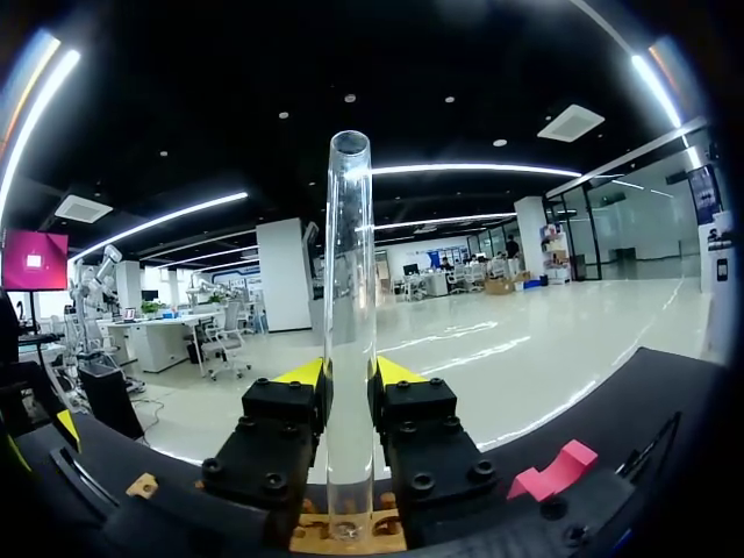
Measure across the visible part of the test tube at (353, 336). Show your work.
Physical span ≈ 2.2 cm
Edge pixels: (324, 336), (374, 336)
Span in the image = 374 − 324 = 50 px
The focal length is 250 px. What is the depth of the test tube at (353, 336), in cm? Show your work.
Distance from the camera = focal length × physical span / span in the image = 250 × 2.2 / 50 = 11.0 cm
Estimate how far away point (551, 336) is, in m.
2.159
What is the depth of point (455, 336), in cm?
310.4
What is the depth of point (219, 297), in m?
4.159
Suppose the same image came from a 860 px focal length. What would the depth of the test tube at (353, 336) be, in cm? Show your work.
Distance from the camera = focal length × physical span / span in the image = 860 × 2.2 / 50 = 37.8 cm
